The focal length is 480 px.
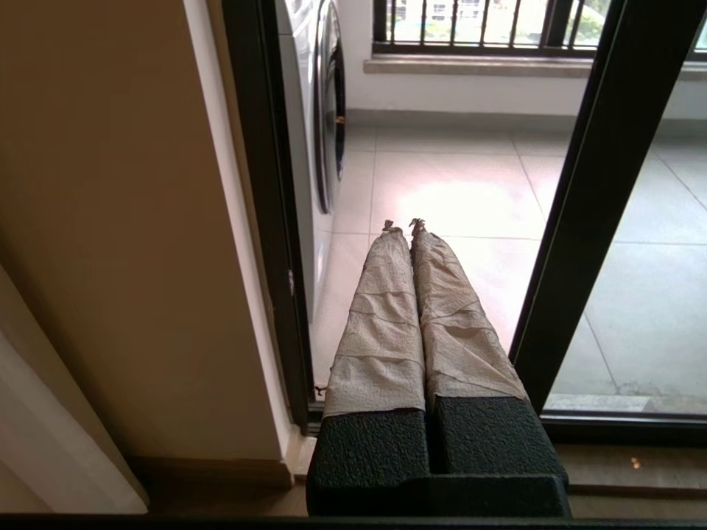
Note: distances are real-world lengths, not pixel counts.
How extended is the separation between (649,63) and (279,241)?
497 millimetres

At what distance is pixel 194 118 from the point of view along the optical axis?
0.492 metres

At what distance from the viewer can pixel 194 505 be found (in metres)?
1.018

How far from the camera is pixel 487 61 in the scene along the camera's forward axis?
2.228 metres

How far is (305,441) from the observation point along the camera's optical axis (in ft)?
3.629

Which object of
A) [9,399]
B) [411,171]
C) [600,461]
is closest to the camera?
[9,399]

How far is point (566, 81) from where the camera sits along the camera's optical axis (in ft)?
7.219

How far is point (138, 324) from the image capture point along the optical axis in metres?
0.724

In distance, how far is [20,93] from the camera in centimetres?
49.3

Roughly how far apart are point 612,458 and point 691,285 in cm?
77.8

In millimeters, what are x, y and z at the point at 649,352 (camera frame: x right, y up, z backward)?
(814, -243, -1295)

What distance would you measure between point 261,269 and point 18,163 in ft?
1.084

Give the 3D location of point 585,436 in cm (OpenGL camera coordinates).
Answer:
(51.9, -38.6, -105.7)

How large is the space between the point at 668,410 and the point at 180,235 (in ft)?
3.861

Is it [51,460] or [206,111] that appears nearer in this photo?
[206,111]

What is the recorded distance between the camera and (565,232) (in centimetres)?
63.7

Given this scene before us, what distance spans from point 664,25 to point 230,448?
96.0 centimetres

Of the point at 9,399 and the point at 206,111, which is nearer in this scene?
the point at 206,111

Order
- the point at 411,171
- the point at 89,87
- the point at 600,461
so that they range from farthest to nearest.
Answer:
the point at 411,171, the point at 600,461, the point at 89,87

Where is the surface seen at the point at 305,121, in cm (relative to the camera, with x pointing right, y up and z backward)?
(-9.5, 28.5, -96.1)

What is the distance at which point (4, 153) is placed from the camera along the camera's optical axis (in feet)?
1.789

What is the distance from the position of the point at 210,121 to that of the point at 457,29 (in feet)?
7.132

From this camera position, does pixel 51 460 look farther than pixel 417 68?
No
